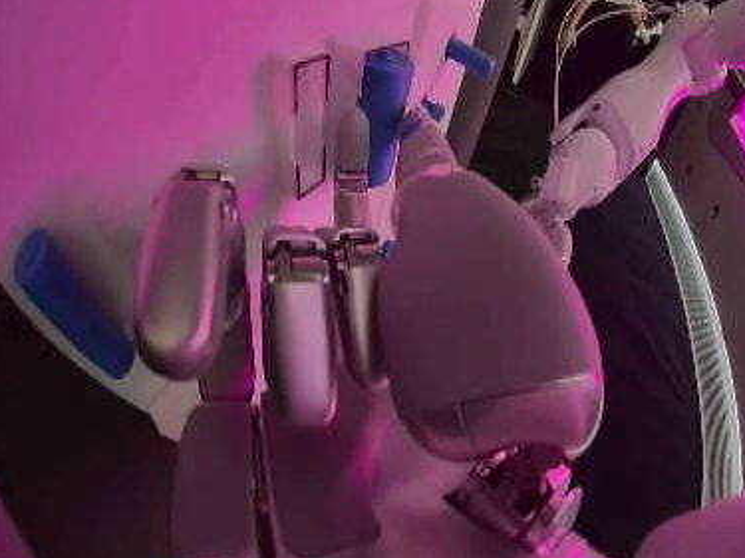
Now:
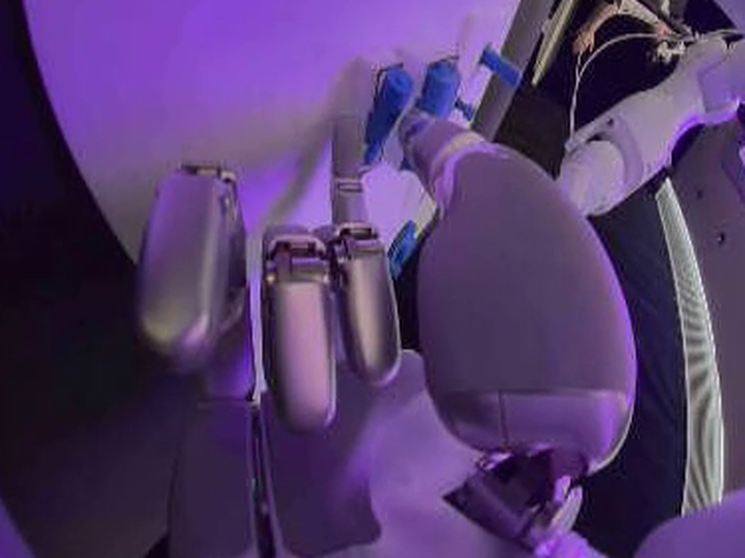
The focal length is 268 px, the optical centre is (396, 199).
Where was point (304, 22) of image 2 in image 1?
[190, 18]
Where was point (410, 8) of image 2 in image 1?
out of view
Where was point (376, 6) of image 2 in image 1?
out of view
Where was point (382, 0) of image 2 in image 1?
out of view
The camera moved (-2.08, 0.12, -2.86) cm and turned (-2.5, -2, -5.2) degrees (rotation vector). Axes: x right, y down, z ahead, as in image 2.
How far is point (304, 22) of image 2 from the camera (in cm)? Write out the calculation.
Match in image 1: (190, 18)
Lens distortion: too large to triangulate
Estimated depth ~ 8.7 cm
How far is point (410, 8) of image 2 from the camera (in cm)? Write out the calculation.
Match in image 1: out of view, so can't triangulate
Estimated depth ~ 13.0 cm
